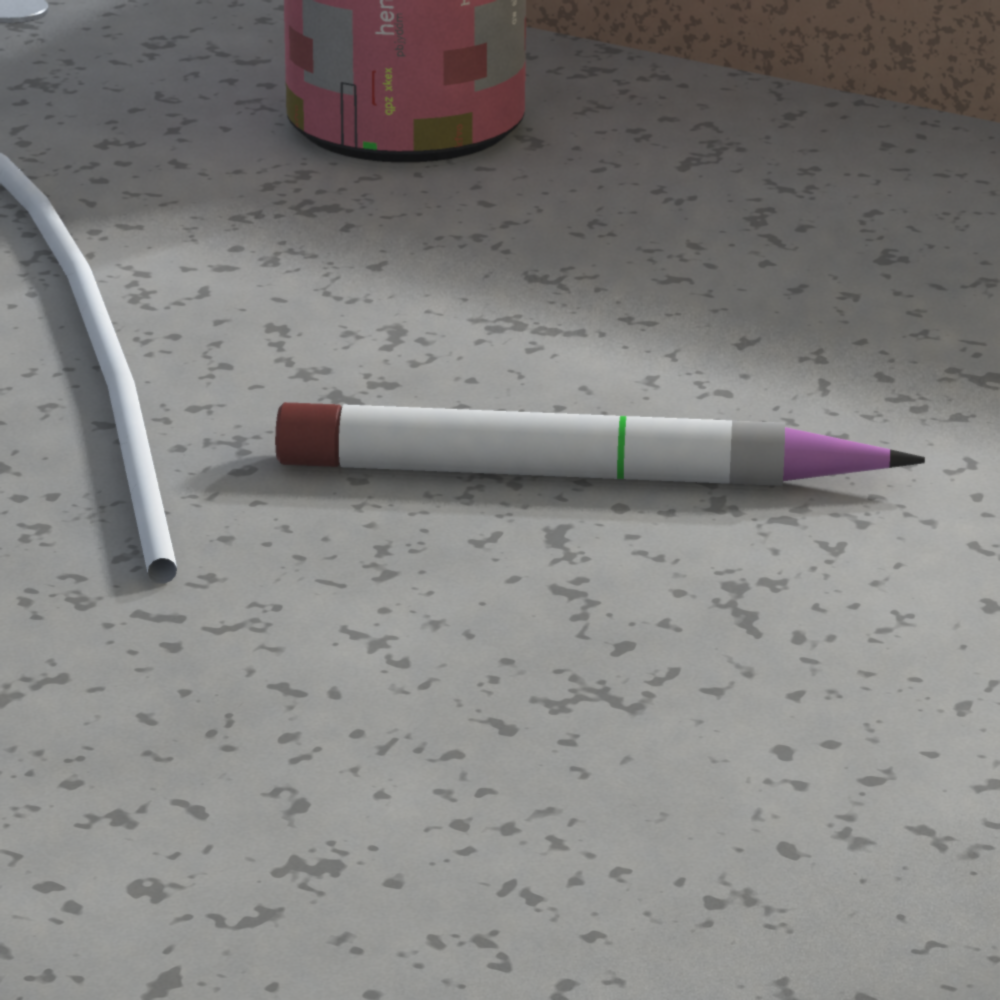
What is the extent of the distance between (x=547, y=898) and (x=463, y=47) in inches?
13.98

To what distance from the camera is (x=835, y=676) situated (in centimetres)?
65.0

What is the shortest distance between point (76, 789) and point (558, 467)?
0.155 meters

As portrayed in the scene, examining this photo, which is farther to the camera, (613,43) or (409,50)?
(613,43)

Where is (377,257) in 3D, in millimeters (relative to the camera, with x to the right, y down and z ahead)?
(-31, -61, 836)

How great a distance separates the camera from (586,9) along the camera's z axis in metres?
0.982

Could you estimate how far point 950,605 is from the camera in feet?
2.219

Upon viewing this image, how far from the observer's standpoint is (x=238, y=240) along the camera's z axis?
0.845m

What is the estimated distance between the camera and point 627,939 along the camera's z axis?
570mm

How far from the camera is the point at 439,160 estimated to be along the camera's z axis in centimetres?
89.6

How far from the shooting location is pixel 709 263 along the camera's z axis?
32.85 inches

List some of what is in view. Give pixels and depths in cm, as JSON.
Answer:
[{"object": "marker", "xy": [567, 445], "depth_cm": 71.9}]

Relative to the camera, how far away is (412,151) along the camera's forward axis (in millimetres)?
889

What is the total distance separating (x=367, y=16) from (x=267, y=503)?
0.204m

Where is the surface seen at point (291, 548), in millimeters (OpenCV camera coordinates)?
(-44, 10, 696)

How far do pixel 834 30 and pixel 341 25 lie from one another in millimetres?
152

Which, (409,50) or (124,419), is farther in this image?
(409,50)

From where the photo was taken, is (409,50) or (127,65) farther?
(127,65)
